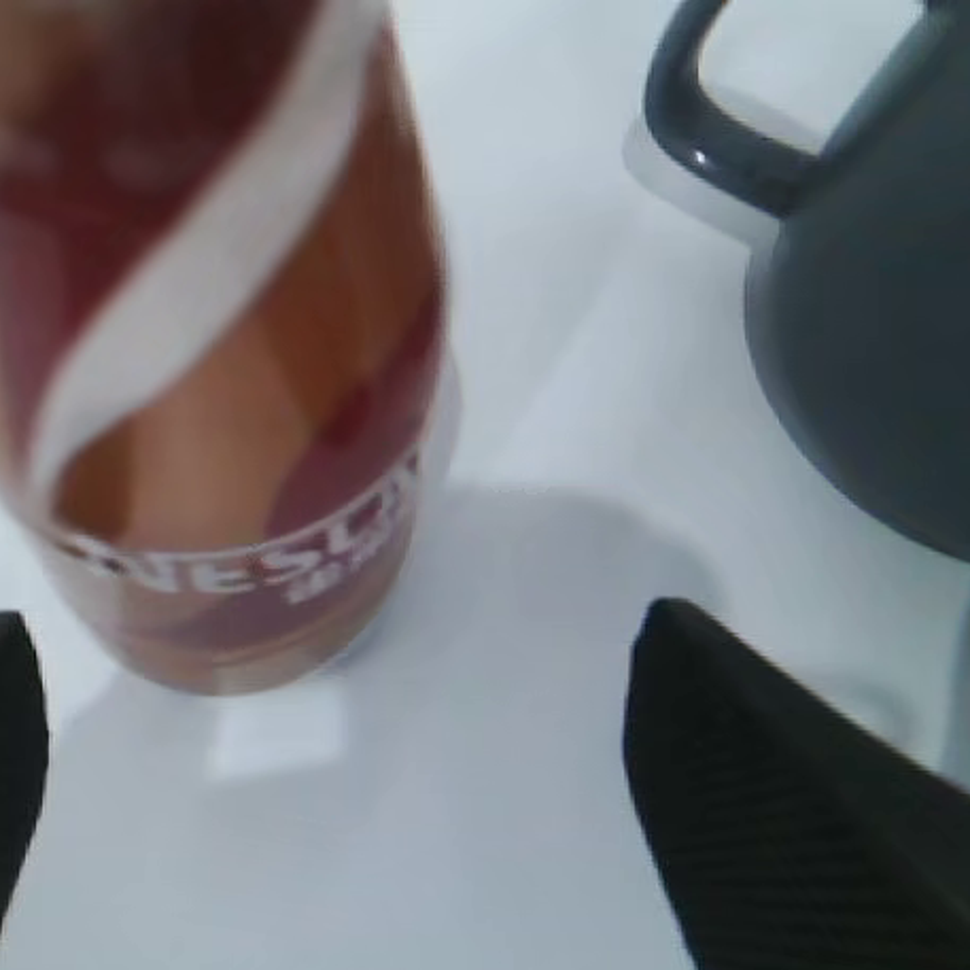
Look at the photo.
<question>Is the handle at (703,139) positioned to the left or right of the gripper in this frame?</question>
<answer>right</answer>
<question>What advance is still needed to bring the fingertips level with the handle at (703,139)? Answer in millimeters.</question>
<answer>about 139 millimeters</answer>
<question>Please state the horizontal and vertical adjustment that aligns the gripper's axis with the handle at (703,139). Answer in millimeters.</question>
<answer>right: 83 millimeters / up: 44 millimeters</answer>
